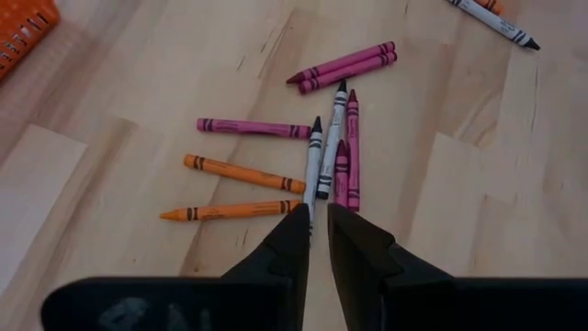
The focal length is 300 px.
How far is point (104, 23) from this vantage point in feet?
0.73

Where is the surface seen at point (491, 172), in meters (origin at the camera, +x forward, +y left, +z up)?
(0.226, -0.149, -0.003)

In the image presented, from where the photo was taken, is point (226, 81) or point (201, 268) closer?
point (201, 268)

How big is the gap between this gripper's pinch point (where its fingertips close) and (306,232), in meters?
0.03

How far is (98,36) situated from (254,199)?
17.0 cm

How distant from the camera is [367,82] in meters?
0.23

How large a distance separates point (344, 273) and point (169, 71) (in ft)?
0.66

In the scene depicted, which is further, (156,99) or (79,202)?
(156,99)

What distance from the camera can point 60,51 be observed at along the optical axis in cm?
21.5

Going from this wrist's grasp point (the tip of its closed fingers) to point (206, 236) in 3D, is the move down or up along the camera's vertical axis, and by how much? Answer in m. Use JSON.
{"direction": "down", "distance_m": 0.026}

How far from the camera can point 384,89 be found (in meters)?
0.23

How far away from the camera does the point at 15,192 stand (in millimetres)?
191

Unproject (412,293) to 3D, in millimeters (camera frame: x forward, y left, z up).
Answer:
(48, -19, -20)

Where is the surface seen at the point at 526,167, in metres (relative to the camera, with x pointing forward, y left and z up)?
(0.229, -0.180, 0.000)

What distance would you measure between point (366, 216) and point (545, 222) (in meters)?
0.14

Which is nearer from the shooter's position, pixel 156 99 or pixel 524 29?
pixel 156 99

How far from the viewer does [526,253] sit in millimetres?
214

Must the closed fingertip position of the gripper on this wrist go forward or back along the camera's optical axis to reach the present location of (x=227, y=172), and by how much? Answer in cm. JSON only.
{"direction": "forward", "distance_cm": 9.2}

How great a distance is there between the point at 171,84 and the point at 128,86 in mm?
30

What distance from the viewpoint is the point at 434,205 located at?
0.22 m

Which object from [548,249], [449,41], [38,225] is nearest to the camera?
[38,225]

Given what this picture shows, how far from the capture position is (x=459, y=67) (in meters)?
0.24

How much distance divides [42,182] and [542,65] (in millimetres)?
394

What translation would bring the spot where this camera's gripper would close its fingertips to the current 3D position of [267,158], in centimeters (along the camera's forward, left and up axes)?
(10.2, 3.0, 2.6)

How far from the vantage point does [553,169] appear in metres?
0.23

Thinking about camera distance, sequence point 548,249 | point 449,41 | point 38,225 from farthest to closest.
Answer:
1. point 449,41
2. point 548,249
3. point 38,225

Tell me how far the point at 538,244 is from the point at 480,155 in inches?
2.97
